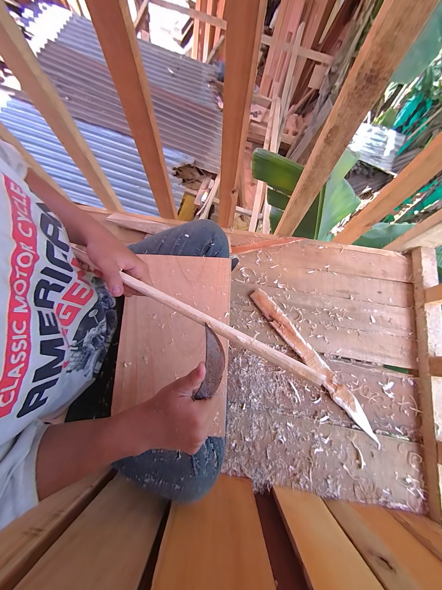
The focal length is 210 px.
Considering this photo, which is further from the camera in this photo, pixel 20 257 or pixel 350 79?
pixel 350 79

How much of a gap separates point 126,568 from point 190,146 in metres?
2.42

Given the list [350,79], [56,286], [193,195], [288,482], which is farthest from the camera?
[193,195]

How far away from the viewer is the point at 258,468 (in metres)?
0.53

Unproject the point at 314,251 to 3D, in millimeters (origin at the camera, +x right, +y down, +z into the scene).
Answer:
(319, -149, 708)

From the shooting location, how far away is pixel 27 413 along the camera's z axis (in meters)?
0.25

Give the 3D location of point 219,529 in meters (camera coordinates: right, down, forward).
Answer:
(-0.002, 0.407, 0.363)

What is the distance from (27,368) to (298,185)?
0.62m

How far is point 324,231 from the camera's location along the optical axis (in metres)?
1.16

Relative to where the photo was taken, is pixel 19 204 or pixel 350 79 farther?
pixel 350 79

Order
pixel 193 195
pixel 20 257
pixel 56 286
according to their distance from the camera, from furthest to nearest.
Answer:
1. pixel 193 195
2. pixel 56 286
3. pixel 20 257

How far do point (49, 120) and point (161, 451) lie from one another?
2.404ft

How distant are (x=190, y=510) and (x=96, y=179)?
833mm

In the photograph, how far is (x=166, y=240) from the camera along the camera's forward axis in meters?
0.47

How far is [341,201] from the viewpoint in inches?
43.42

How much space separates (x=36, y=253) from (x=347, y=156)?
108.3 cm

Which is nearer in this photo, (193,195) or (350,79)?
(350,79)

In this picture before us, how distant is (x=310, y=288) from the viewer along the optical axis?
67.0 cm

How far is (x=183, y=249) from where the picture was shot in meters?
0.45

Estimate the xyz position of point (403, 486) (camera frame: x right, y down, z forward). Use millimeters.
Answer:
(453, 473, 517)

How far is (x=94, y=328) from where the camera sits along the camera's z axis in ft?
1.27

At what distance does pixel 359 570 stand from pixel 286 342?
0.41 metres

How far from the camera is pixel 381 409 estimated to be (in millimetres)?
570
